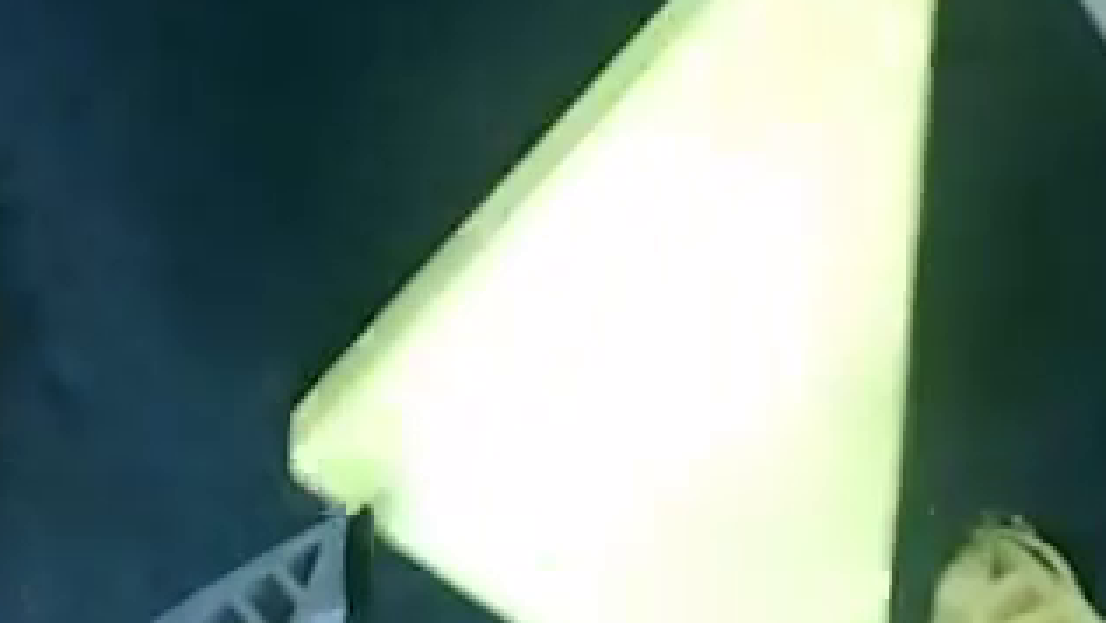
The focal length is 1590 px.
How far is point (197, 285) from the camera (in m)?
0.12
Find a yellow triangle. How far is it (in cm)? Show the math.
Position in the image: (621, 414)
Edge pixels: (426, 266), (907, 302)
Size in the image = sqrt((907 - 426)**2 + (302 - 266)**2) = 482 px
Actual size ~ 3.7 cm
Distance from the camera = focal length * actual size / size in the image = 1590 * 3.7 / 482 = 12.2 cm
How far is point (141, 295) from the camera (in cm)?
12.1
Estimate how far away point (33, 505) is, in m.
0.13
